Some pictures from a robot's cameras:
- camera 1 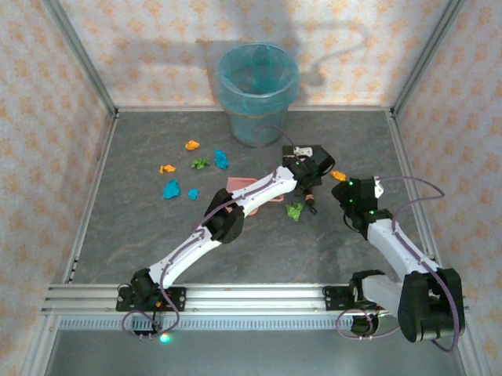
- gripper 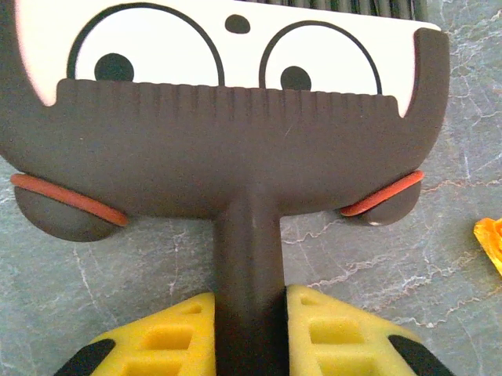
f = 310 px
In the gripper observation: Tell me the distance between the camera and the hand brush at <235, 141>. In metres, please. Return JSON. {"estimate_m": 0.082}
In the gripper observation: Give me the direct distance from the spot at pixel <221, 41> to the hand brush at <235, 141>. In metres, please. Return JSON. {"estimate_m": 0.031}
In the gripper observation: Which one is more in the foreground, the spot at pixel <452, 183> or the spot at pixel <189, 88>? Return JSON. {"estimate": "spot at pixel <189, 88>"}
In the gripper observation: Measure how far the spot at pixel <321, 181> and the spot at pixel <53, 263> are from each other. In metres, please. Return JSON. {"estimate_m": 0.082}
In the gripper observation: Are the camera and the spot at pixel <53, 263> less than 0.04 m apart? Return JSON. {"estimate": false}
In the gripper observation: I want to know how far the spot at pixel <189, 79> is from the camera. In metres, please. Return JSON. {"estimate_m": 0.086}
